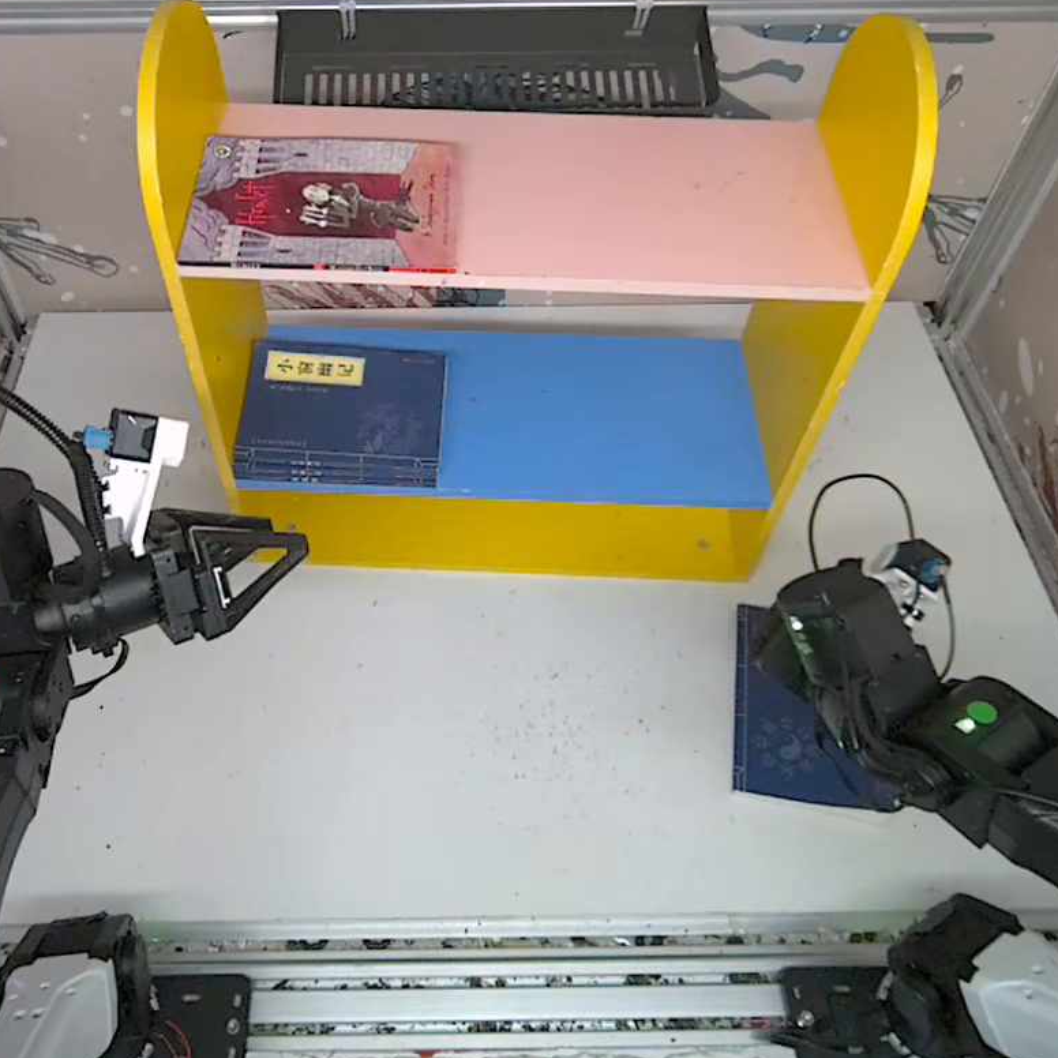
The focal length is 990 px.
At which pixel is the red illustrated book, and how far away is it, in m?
(261, 201), 0.733 m
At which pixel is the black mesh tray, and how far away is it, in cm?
(401, 60), 96.8 cm
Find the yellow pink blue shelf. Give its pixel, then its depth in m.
(644, 318), 1.214 m
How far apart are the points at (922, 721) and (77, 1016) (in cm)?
53.3
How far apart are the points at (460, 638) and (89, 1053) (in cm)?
45.2
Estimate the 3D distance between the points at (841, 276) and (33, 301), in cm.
96.1
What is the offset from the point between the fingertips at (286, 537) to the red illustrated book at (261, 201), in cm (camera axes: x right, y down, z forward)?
-2.5, -24.4, 3.7
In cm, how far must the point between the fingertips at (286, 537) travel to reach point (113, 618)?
12.9
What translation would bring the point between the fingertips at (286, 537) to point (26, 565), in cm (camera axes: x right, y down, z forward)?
-13.6, 0.0, -11.4
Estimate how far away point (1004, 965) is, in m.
0.63
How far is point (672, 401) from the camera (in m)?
0.96
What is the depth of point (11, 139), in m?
1.08
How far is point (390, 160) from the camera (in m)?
0.75
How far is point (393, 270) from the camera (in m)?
0.69
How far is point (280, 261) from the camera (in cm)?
69.6
